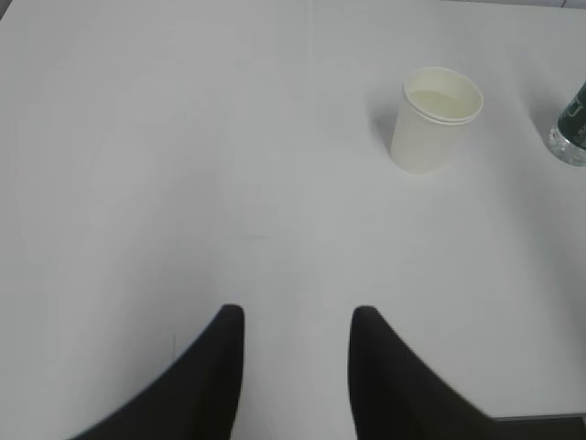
Taking depth into account, the spot at (207, 189) and the cup at (435, 118) are 8.5 in apart.
Going straight from the spot at (339, 68) to the spot at (450, 346) covers 13.7 in.
Of the spot at (7, 68) and the spot at (439, 213), the lower depth value goes to the spot at (439, 213).
The distance from the camera to the cup at (435, 118) is 15.4 in.
